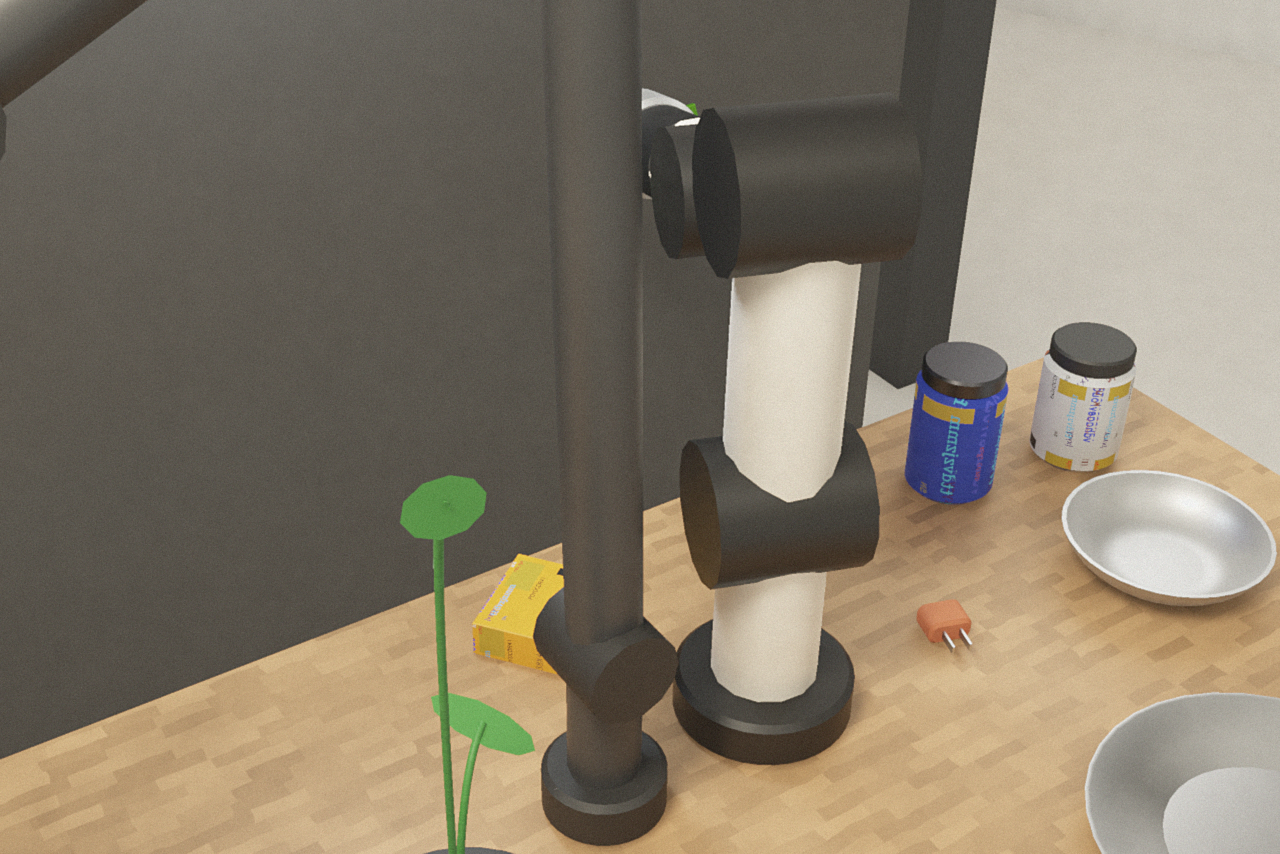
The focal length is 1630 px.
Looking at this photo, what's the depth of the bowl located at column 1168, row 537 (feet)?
4.1 ft
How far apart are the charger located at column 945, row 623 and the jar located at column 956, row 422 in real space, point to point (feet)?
0.6 ft
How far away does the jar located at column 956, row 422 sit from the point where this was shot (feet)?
4.0 ft
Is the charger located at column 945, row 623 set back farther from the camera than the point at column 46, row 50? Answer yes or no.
yes
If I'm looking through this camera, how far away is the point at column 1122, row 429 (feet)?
4.3 ft
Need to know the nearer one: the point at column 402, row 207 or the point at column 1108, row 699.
the point at column 1108, row 699
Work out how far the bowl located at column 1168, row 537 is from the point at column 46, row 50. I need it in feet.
3.0 ft
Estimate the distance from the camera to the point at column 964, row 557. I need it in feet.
4.0 ft
